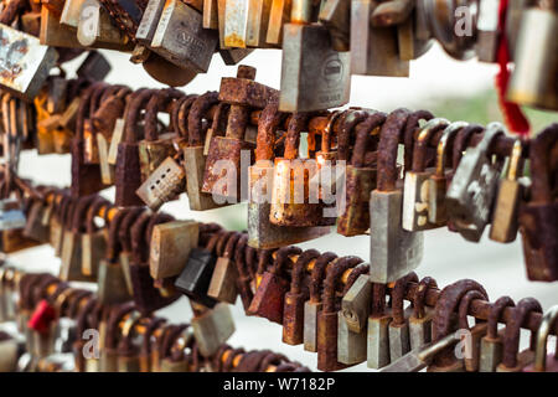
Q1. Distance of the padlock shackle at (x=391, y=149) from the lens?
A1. 56.8 cm

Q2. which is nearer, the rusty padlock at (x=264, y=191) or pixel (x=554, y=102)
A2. pixel (x=554, y=102)

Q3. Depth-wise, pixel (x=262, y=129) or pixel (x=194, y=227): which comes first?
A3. pixel (x=262, y=129)

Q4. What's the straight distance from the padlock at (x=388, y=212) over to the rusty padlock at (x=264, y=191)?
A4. 7.8 cm

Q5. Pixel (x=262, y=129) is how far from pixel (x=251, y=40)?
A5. 5.1 cm

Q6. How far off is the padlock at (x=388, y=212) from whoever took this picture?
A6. 55.9 cm

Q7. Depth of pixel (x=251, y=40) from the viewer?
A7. 59.6 cm

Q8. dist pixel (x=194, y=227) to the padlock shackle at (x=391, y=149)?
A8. 19.7 cm

